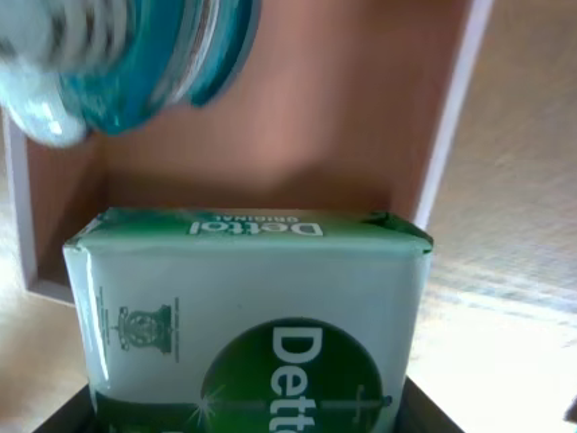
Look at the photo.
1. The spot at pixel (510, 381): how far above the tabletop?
roughly 0.0 cm
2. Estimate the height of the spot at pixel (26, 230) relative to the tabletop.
roughly 8.2 cm
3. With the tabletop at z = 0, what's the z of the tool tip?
roughly 19.7 cm
